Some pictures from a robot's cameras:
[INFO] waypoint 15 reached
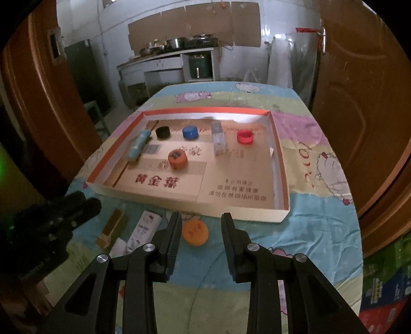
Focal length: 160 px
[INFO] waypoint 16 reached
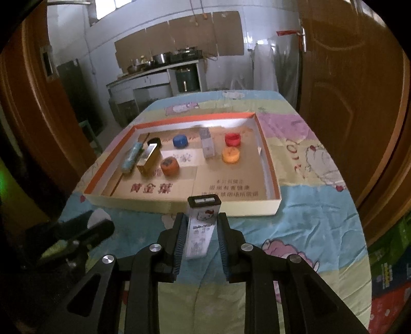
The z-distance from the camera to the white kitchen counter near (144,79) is 145.6cm.
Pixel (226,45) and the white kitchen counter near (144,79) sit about 109.0cm from each other.
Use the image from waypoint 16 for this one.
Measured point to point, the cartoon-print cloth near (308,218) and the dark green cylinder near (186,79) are 179.3cm apart.
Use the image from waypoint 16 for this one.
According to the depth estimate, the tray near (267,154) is 22.3cm from the camera.
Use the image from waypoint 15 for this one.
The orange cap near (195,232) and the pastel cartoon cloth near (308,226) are 14.3cm apart.
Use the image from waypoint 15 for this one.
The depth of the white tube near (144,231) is 17.7cm.
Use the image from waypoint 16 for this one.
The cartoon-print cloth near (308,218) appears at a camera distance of 16.5cm.
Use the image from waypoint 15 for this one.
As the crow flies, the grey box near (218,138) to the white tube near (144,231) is 17.6cm.
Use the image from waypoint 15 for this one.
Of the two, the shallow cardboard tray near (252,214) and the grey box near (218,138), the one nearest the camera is the shallow cardboard tray.
